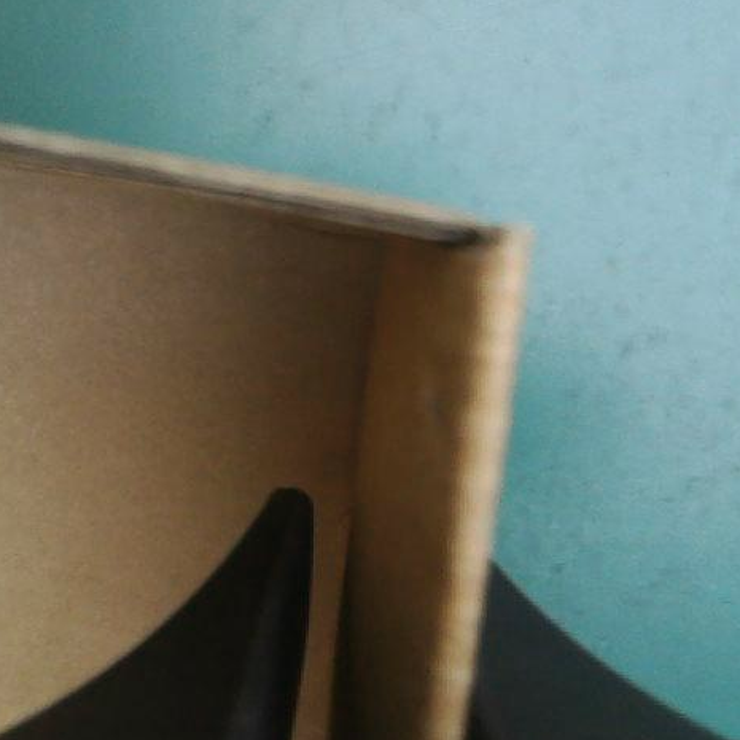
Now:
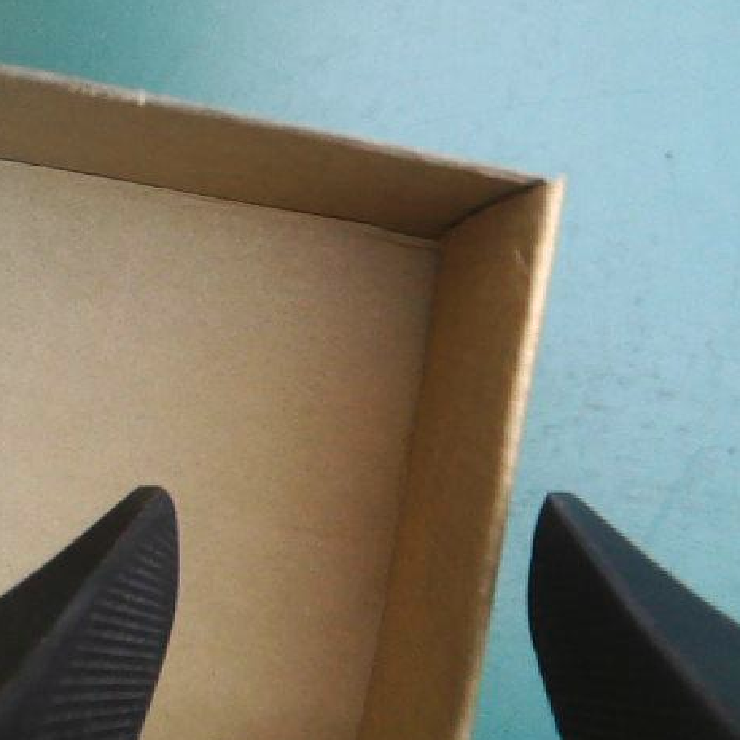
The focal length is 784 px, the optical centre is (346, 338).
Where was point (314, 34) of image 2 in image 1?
out of view
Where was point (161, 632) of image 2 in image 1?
on the gripper
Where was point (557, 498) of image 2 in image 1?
on the gripper
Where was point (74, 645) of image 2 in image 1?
on the gripper
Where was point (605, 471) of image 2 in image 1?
out of view
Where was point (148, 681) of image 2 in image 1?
on the gripper
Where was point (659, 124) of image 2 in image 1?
out of view
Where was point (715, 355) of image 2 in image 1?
out of view
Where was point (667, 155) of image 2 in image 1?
out of view
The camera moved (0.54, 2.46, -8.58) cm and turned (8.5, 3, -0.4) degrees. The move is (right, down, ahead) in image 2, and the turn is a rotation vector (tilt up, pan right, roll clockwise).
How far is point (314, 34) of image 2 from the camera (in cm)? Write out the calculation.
In image 1: out of view, so can't triangulate
Depth by eye ≈ 22.8 cm
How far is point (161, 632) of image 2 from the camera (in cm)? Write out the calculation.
In image 1: it moves with the camera, so can't triangulate
Depth by eye ≈ 11.2 cm
